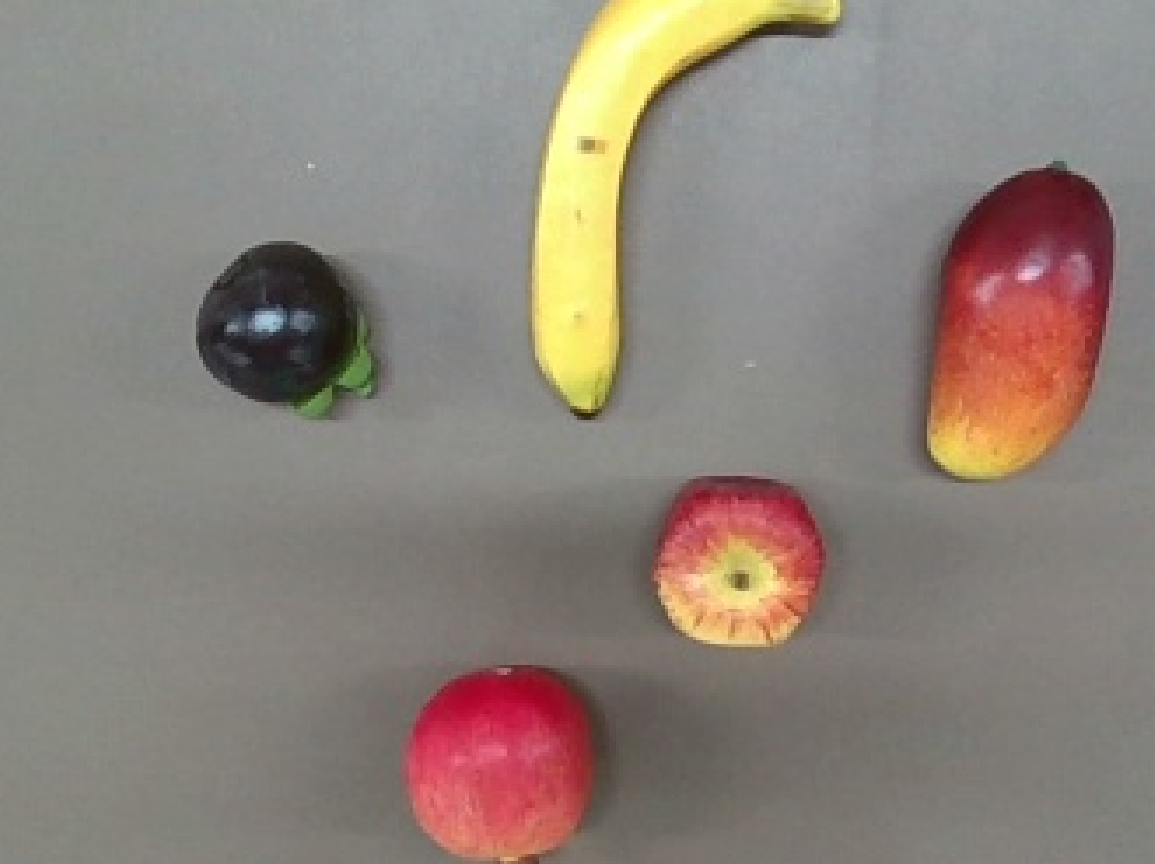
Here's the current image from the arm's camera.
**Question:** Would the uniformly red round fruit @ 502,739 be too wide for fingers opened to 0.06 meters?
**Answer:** Yes

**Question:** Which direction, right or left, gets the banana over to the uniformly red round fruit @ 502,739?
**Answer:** Left

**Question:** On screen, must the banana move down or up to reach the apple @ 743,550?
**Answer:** Down

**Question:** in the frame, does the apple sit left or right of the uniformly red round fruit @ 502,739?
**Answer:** Right

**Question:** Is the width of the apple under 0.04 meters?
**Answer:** No

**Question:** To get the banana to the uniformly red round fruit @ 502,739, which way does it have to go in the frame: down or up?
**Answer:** Down

